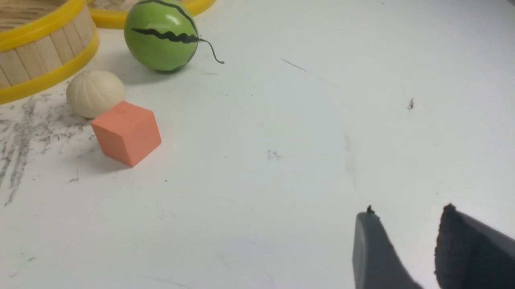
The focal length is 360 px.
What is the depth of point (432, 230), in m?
0.245
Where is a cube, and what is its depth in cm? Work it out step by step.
Location: (126, 129)
Edges: (102, 150), (154, 116)
Apparent size = sqrt((154 - 102)**2 + (150 - 116)**2) = 62 px
Physical size ~ 5.3 cm
Depth = focal length * physical size / apparent size = 360 * 5.3 / 62 = 30.8 cm
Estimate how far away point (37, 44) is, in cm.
36.4
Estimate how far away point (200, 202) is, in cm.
27.0
